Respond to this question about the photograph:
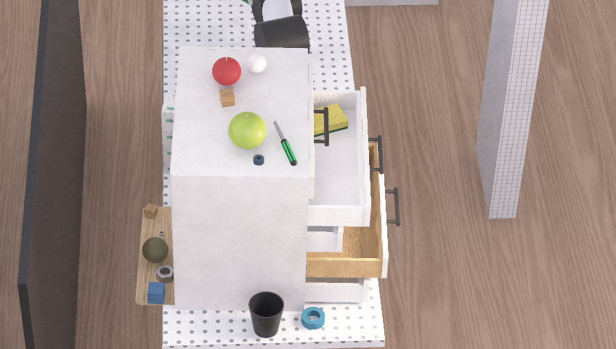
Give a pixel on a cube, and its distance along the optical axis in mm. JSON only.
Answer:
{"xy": [150, 211], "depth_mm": 4202}

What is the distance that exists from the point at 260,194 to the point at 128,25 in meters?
2.568

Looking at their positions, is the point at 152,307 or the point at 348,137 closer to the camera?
the point at 348,137

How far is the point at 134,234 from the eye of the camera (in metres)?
5.437

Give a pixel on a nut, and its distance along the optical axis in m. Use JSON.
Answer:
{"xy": [165, 270], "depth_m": 4.082}

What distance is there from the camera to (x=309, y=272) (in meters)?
3.952

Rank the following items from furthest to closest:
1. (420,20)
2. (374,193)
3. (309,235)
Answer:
1. (420,20)
2. (374,193)
3. (309,235)

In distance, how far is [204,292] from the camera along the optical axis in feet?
13.018

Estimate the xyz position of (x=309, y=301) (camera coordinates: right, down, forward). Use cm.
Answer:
(0.3, 29.5, 402.0)

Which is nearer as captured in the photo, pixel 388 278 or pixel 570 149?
pixel 388 278

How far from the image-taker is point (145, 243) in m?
4.082

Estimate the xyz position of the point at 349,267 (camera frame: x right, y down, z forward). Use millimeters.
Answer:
(94, 211, 3942)

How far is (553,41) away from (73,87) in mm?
1854

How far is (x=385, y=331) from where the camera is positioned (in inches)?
203.65

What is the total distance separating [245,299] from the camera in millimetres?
3984

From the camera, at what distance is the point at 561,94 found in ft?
19.625

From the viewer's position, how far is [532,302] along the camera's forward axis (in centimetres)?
527.2

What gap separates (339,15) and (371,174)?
0.756 metres

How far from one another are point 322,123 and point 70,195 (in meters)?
1.258
